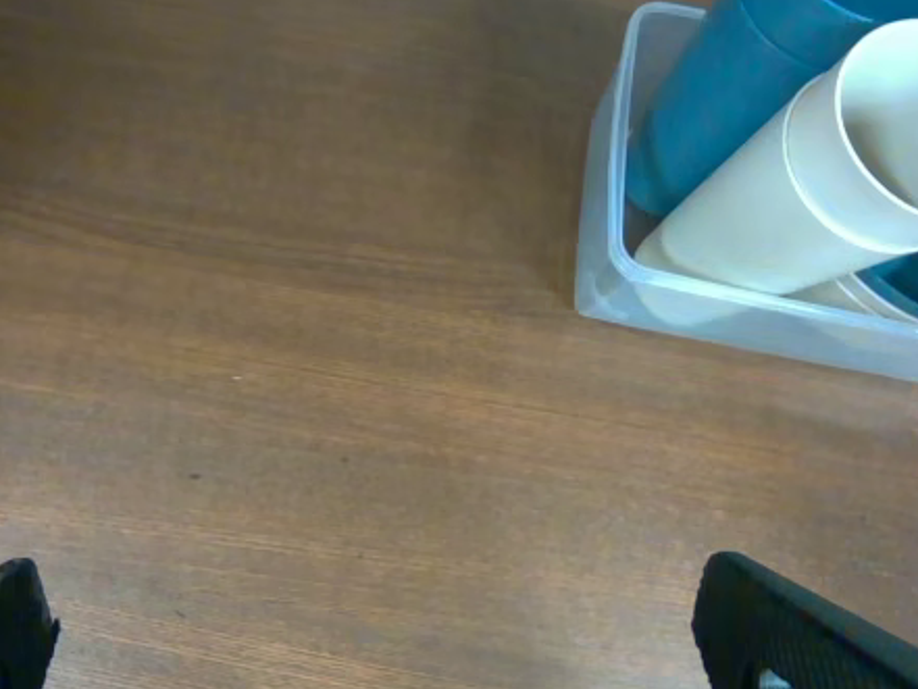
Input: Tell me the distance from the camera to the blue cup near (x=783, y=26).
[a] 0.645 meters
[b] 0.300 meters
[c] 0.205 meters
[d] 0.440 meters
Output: b
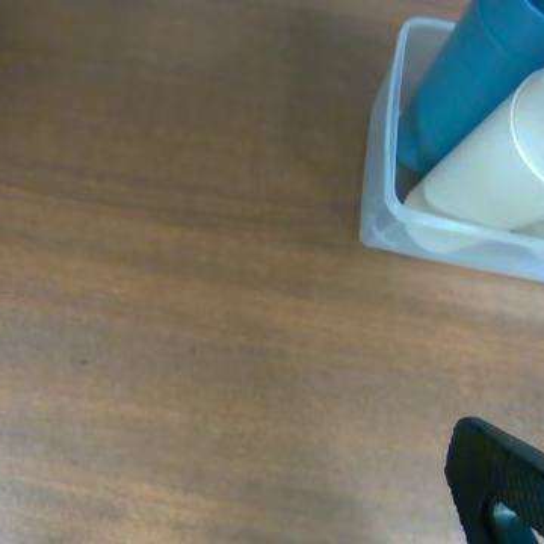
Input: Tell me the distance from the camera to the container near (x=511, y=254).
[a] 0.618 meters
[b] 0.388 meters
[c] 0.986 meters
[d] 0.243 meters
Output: b
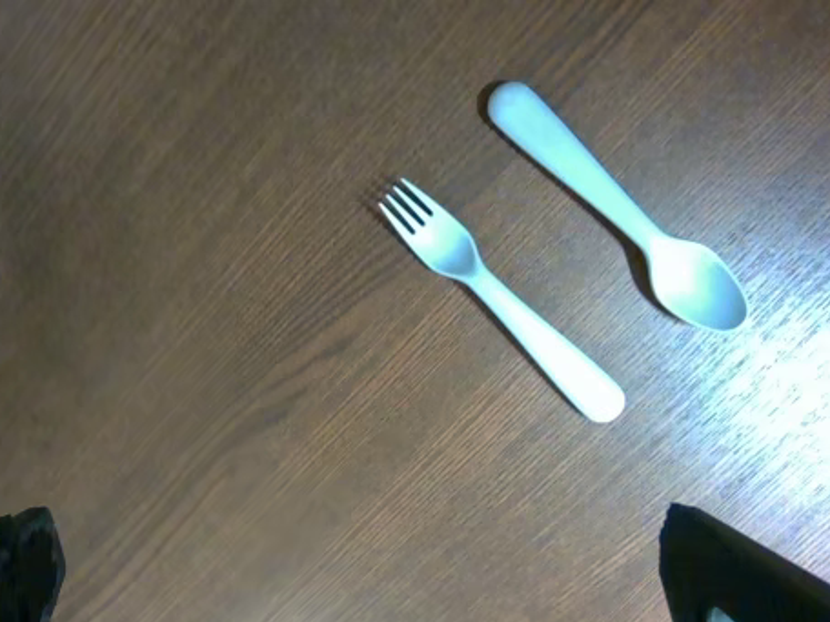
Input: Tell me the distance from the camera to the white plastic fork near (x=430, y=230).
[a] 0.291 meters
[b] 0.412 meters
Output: a
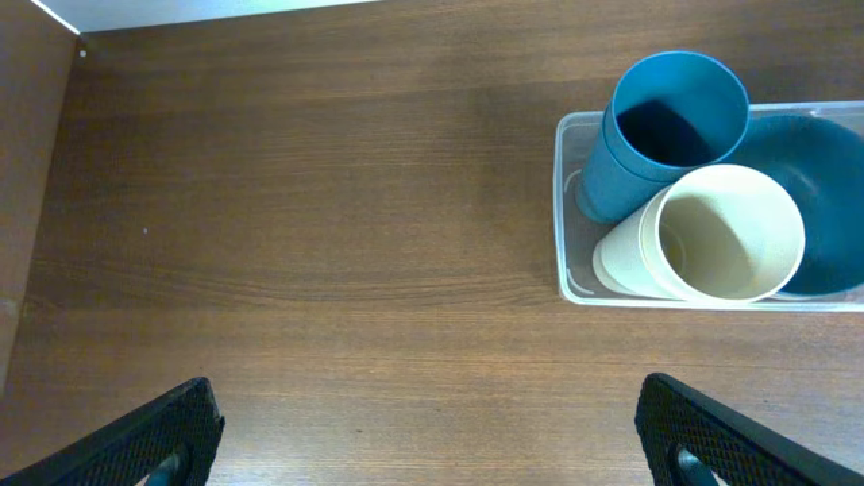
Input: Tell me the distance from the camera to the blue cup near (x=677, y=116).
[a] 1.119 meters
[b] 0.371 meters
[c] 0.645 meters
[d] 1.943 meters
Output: b
